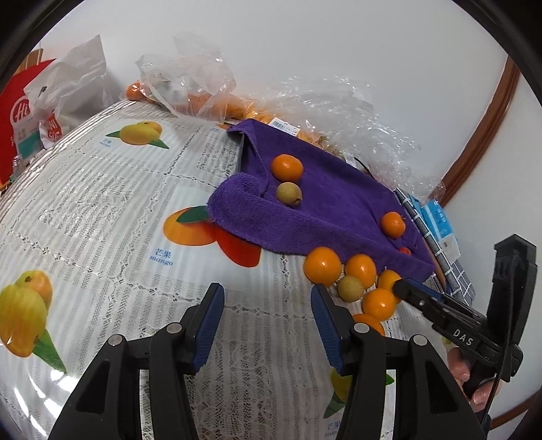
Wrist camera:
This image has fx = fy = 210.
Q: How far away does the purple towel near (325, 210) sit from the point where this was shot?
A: 25.5 cm
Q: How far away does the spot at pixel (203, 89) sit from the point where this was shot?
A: 21.4 cm
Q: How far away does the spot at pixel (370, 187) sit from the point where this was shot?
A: 36.7 cm
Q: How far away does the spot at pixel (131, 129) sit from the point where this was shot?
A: 20.1 cm
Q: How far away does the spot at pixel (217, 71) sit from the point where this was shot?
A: 19.8 cm
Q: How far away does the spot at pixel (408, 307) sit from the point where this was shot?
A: 21.4 cm
